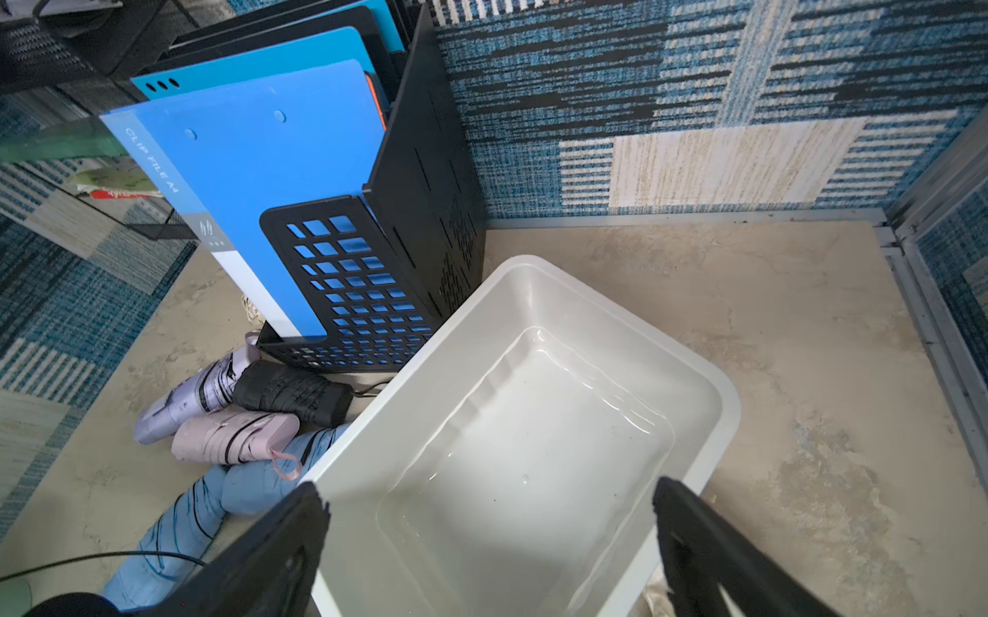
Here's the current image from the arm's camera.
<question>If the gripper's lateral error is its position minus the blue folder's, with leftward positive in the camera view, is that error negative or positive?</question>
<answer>negative</answer>
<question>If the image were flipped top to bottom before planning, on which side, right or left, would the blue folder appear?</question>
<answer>left</answer>
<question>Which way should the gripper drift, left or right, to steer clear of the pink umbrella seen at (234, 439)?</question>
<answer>right</answer>
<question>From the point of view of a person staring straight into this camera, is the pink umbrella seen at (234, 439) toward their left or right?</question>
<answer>right</answer>
